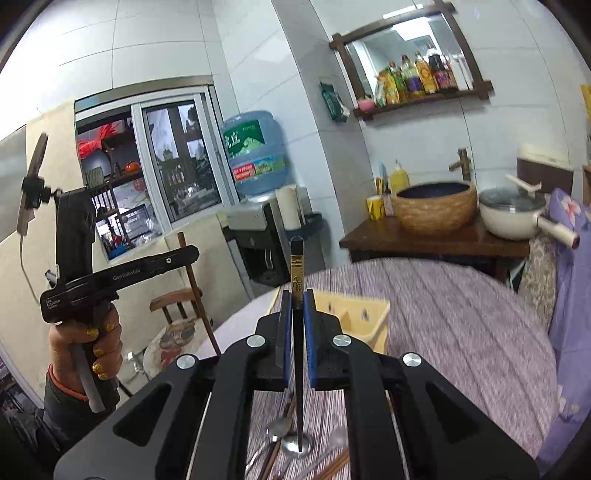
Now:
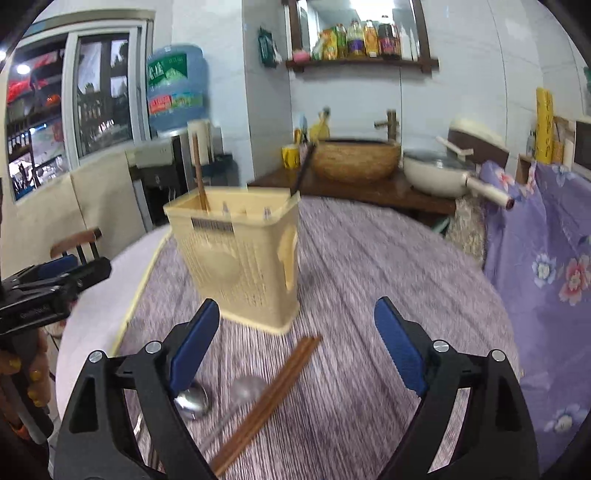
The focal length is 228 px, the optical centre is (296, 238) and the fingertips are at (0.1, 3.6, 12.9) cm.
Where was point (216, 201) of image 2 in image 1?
[322, 301]
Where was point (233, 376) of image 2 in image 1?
[331, 428]
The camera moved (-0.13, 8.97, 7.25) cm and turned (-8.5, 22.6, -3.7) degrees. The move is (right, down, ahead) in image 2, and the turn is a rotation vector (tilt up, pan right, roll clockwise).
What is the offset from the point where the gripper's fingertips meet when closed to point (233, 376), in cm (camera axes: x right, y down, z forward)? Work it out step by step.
Match in image 1: (331, 428)
Lens distortion: too large to triangulate
Depth by eye ≈ 20.4 cm
Right of the camera ≈ -6.7 cm
Down from the camera ≈ 14.8 cm
From the fingertips = (right, down, depth) - fingertips = (-6.7, 14.8, 20.4) - (0.1, 3.6, 12.9) = (-6.8, 11.2, 7.5) cm
Would closing now pinch that exact spot? no
